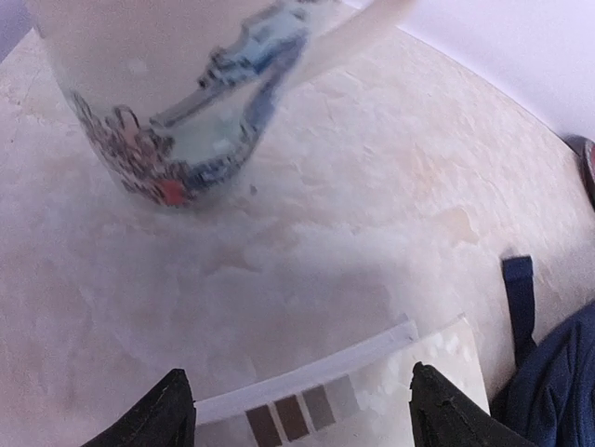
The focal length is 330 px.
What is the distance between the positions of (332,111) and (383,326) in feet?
0.43

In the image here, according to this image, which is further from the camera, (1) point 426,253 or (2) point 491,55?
(2) point 491,55

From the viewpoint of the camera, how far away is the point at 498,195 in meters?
0.23

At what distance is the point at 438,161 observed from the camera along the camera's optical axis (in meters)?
0.22

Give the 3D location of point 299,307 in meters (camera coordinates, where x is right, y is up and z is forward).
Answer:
(0.001, -0.039, 0.152)

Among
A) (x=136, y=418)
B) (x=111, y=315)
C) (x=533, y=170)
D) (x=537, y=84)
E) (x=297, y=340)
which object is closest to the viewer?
(x=136, y=418)

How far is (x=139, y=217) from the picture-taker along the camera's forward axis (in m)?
0.14

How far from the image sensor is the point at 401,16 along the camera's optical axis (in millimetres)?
283

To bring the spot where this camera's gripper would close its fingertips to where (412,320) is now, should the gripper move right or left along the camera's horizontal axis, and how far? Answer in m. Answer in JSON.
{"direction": "right", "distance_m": 0.061}

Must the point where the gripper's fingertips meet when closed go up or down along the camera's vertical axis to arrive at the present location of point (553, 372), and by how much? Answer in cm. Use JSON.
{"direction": "down", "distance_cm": 4.3}

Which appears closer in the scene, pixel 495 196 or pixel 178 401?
pixel 178 401

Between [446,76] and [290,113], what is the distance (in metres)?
0.17

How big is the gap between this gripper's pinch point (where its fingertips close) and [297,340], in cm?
5.2

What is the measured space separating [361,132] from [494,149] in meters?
0.14

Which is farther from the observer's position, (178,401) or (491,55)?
(491,55)

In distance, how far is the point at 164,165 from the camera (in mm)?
96

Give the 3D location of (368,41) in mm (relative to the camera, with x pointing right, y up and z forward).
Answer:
(59, 152, 241)

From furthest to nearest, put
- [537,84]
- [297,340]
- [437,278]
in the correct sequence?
1. [537,84]
2. [437,278]
3. [297,340]

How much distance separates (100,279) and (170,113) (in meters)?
0.09

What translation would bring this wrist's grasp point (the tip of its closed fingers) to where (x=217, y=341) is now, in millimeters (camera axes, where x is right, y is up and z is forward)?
(-37, 0, 41)

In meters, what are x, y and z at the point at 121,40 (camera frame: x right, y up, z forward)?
(-0.032, 0.034, 0.047)

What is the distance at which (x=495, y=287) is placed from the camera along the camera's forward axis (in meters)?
0.20

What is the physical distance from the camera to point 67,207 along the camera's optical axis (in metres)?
0.13

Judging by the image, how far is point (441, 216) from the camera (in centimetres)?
19.9

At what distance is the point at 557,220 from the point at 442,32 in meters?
0.23

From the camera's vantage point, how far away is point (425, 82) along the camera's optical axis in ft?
0.81

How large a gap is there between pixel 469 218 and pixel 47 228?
25.2cm
